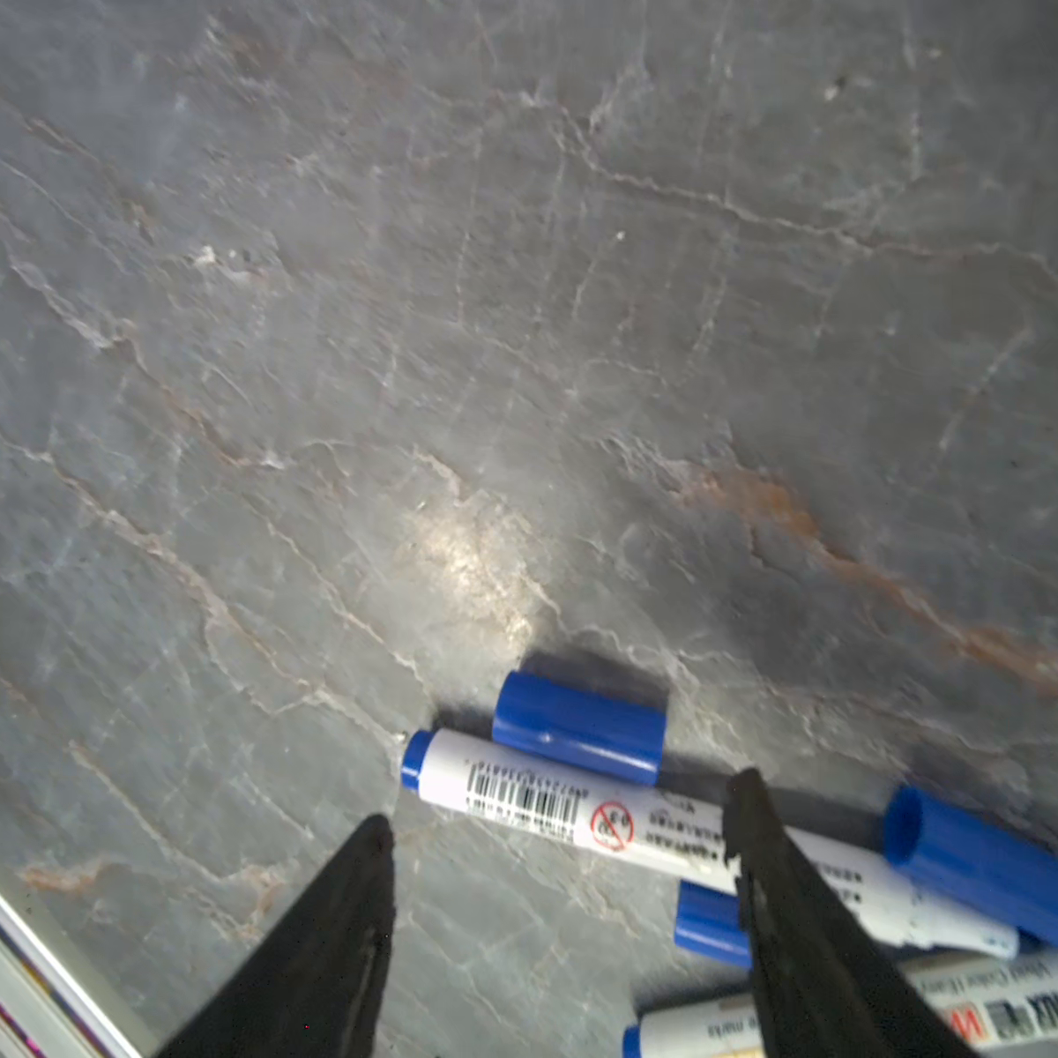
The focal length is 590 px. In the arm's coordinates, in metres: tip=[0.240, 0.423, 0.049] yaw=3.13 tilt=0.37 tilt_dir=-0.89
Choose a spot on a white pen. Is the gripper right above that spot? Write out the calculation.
White pen: at (653, 828)
Going straight down, the gripper lands at: (591, 754)
Error right in the image ≈ 0.012 m
Error up in the image ≈ -0.013 m
Image right, in the arm's axes = (cos(yaw), sin(yaw)) = (cos(3.13), sin(3.13)) = (-1.000, 0.012)
Image up, in the arm's axes = (-sin(yaw), cos(yaw)) = (-0.012, -1.000)
Move = error right · image right + error up · image up = 0.012 · (-1.000, 0.012) + (-0.013) · (-0.012, -1.000) = (-0.012, 0.013) m
Goal = tip + move = (0.240, 0.423) + (-0.012, 0.013) = (0.228, 0.436) m
Distance to move = √((-0.012)² + 0.013²) = 0.018 m
Lined up (within 0.02 m)? 0.018 < 0.02, so yes
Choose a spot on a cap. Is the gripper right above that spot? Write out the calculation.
Cap: at (971, 861)
Going straight down, the gripper lands at: (591, 754)
Error right in the image ≈ 0.068 m
Error up in the image ≈ -0.010 m
Image right, in the arm's axes = (cos(yaw), sin(yaw)) = (cos(3.13), sin(3.13)) = (-1.000, 0.012)
Image up, in the arm's axes = (-sin(yaw), cos(yaw)) = (-0.012, -1.000)
Move = error right · image right + error up · image up = 0.068 · (-1.000, 0.012) + (-0.010) · (-0.012, -1.000) = (-0.068, 0.011) m
Goal = tip + move = (0.240, 0.423) + (-0.068, 0.011) = (0.172, 0.434) m
Distance to move = √((-0.068)² + 0.011²) = 0.069 m
Lined up (within 0.02 m)? 0.069 ≥ 0.02, so no
